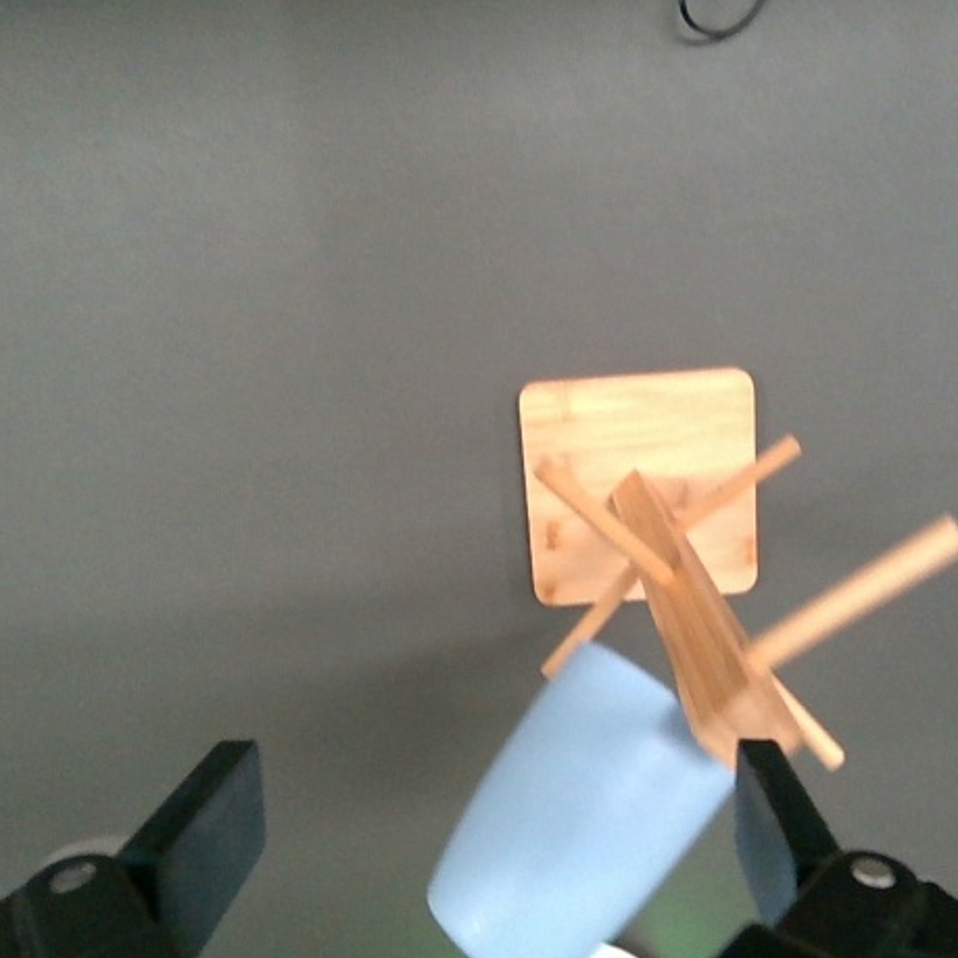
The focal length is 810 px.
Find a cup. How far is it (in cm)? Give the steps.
Location: (597, 794)
Edges: (493, 764), (654, 891)
Span in pixels = √((654 − 493)² + (891 − 764)²) = 205 px
Real span ≈ 7.0 cm
Distance from the camera = focal length × real span ÷ span in pixels = 810 × 7.0 ÷ 205 = 27.7 cm
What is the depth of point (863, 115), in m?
0.518
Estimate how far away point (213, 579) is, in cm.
58.8
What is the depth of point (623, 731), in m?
0.266
